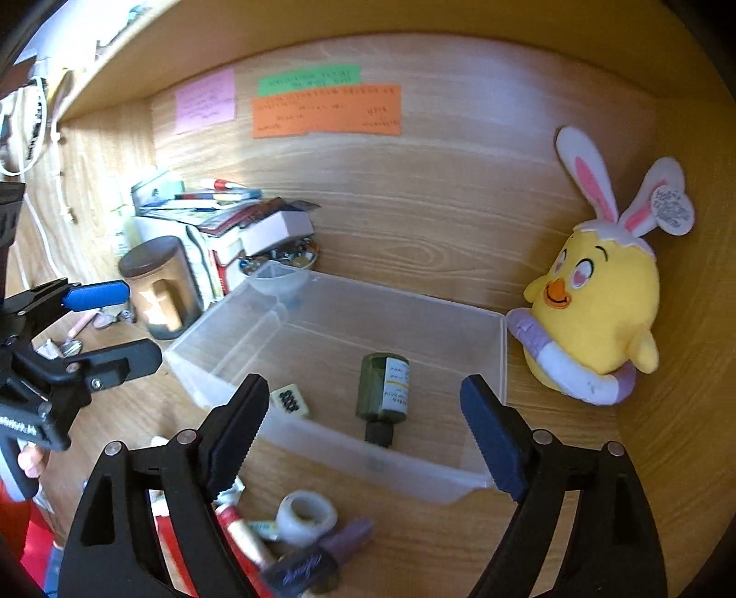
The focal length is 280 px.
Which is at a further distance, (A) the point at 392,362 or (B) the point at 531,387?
(B) the point at 531,387

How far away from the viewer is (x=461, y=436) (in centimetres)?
22.3

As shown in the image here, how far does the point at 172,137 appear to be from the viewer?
1.175ft

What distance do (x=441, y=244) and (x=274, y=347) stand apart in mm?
239

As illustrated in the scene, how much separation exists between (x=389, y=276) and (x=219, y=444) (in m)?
0.348

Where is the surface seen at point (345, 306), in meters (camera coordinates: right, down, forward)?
(-0.019, 0.001, 0.301)

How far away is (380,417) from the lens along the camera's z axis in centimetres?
20.4

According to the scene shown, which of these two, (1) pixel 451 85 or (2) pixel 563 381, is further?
(1) pixel 451 85

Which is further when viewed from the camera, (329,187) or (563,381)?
(329,187)

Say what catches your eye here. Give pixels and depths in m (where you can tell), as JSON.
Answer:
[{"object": "yellow chick plush", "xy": [598, 299], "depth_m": 0.177}, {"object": "white tape roll", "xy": [306, 511], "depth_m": 0.153}, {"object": "dark green bottle", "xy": [384, 387], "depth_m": 0.211}, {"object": "small pale tile", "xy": [290, 400], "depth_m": 0.232}, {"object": "clear plastic bin", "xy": [368, 460]}]

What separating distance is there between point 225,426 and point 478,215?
32.9cm

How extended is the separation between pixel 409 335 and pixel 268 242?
20.2cm

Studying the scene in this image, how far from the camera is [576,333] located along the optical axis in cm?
19.2

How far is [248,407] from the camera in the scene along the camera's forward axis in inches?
3.35

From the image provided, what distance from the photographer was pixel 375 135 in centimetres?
29.3

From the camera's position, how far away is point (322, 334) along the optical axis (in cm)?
32.6

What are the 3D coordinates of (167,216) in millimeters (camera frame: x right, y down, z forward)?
(-252, -114, 291)

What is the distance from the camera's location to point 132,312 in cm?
34.4
